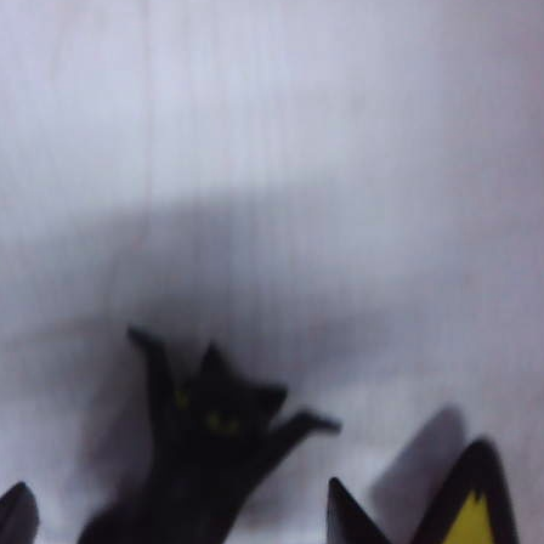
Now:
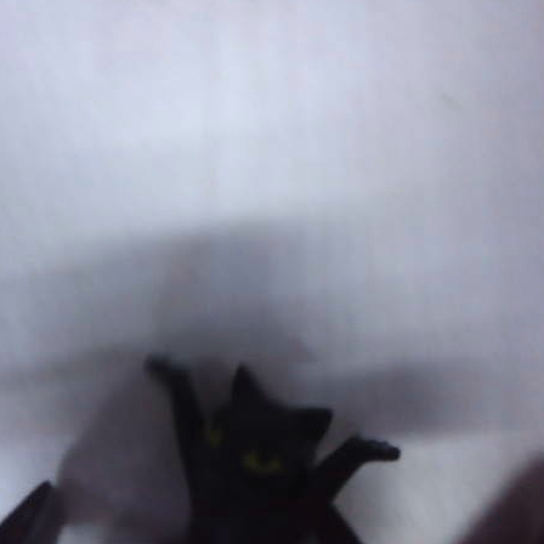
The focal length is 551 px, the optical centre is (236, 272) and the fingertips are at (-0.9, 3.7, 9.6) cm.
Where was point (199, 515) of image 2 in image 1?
[161, 470]
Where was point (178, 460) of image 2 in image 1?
[148, 421]
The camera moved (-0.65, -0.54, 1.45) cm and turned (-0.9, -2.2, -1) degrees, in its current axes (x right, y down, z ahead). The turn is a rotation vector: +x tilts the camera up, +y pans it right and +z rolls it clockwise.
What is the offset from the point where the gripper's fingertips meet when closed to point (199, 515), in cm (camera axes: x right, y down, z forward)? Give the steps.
In image 1: (161, 470)
Lens distortion: small
Without the rotation = (161, 470) rotated by (0.9, 2.2, 1) degrees = (179, 458)
Disparity in y = 458 - 515 = -57 px
Pixels from centre = 458 - 272 = 186 px
Depth = (focal length * move down - pixels from centre * move ahead) / disparity = (551 * (-0.54) - 186 * 1.45) / (-57) = (-297.54 - 269.7) / (-57) = -567.24 / (-57) = 10.0 cm
Right of the camera = (x - centre x) * depth / focal length = (199 - 236) * 10.0 / 551 = -0.7 cm
Down from the camera = (y - centre y) * depth / focal length = (515 - 272) * 10.0 / 551 = 4.4 cm
From the fingertips = (right, down, depth) - fingertips = (-0.7, 4.4, 10.0) - (-0.9, 3.7, 9.6) = (0.2, 0.7, 0.4) cm
Between the fingers? yes
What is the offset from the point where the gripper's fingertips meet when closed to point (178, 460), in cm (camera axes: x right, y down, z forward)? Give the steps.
In image 1: (148, 421)
Lens distortion: small
Without the rotation = (148, 421) rotated by (0.9, 2.2, 1) degrees = (167, 410)
Disparity in y = 410 - 460 = -50 px
Pixels from centre = 410 - 272 = 138 px
Depth = (focal length * move down - pixels from centre * move ahead) / disparity = (551 * (-0.54) - 138 * 1.45) / (-50) = (-297.54 - 200.1) / (-50) = -497.64 / (-50) = 10.0 cm
Right of the camera = (x - centre x) * depth / focal length = (178 - 236) * 10.0 / 551 = -1.1 cm
Down from the camera = (y - centre y) * depth / focal length = (460 - 272) * 10.0 / 551 = 3.4 cm
From the fingertips = (right, down, depth) - fingertips = (-1.1, 3.4, 10.0) - (-0.9, 3.7, 9.6) = (-0.2, -0.3, 0.4) cm
Between the fingers? maybe
